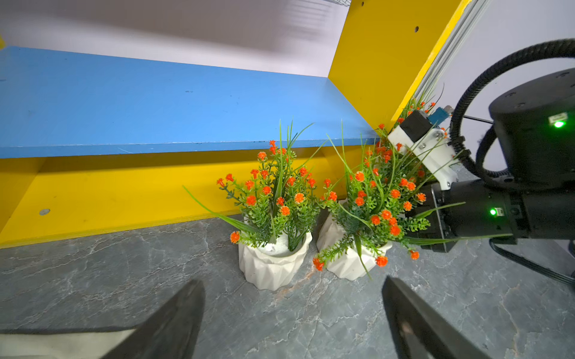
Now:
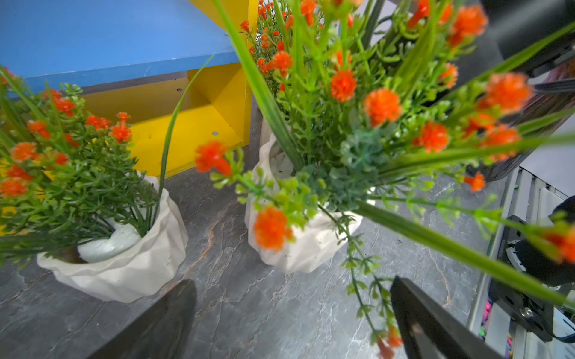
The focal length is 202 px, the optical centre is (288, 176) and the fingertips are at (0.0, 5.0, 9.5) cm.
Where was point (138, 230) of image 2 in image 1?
[288, 244]
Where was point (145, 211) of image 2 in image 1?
[298, 232]
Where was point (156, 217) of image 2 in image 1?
[303, 240]
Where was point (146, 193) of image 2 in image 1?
[309, 223]
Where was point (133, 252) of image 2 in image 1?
[292, 258]
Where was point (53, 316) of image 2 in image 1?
[219, 276]
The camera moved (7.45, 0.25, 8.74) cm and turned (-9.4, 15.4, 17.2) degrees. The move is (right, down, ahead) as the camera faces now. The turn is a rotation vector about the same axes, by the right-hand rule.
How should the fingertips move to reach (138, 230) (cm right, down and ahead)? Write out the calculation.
Match in image 1: (288, 244)
Lens distortion: small
Without the rotation = (288, 244) rotated by (9.4, -15.4, -17.2) degrees = (250, 215)
Disparity in x = 250 - 138 = 112 px
Pixels from centre = 250 - 288 = -38 px
Depth = (focal length · move right - pixels from centre · move ahead) / disparity = (202 · 7.45 - (-38) · 8.74) / 112 = (1504.9 - (-332.12)) / 112 = 1837.02 / 112 = 16.4 cm
Right of the camera ≈ -12.3 cm
Down from the camera ≈ 4.1 cm
From the fingertips = (right, down, depth) - fingertips = (-12.3, 4.1, 16.4) - (0.0, 5.0, 9.5) = (-12.3, -0.9, 6.9) cm
Would closing now pinch that exact spot? no
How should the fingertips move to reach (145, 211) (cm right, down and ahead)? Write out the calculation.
Match in image 1: (298, 232)
Lens distortion: small
Without the rotation = (298, 232) rotated by (9.4, -15.4, -17.2) degrees = (255, 201)
Disparity in x = 255 - 145 = 110 px
Pixels from centre = 255 - 288 = -33 px
Depth = (focal length · move right - pixels from centre · move ahead) / disparity = (202 · 7.45 - (-33) · 8.74) / 110 = (1504.9 - (-288.42)) / 110 = 1793.32 / 110 = 16.3 cm
Right of the camera ≈ -11.7 cm
Down from the camera ≈ 2.6 cm
From the fingertips = (right, down, depth) - fingertips = (-11.7, 2.6, 16.3) - (0.0, 5.0, 9.5) = (-11.7, -2.4, 6.8) cm
Would closing now pinch that exact spot? no
